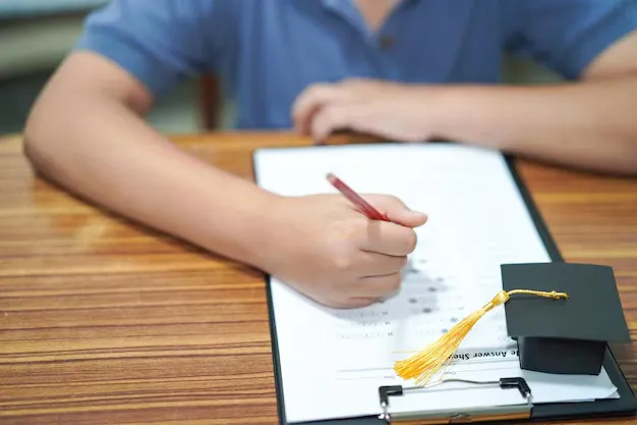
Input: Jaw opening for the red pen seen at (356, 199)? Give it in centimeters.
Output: Around 0.7 cm.
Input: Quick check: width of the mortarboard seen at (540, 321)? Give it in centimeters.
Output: Around 7.4 cm.
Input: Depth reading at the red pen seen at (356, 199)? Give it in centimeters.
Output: Around 82.0 cm.
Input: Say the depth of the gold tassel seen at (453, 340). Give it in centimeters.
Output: Around 81.1 cm.
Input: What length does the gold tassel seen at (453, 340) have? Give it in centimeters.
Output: Around 11.7 cm.
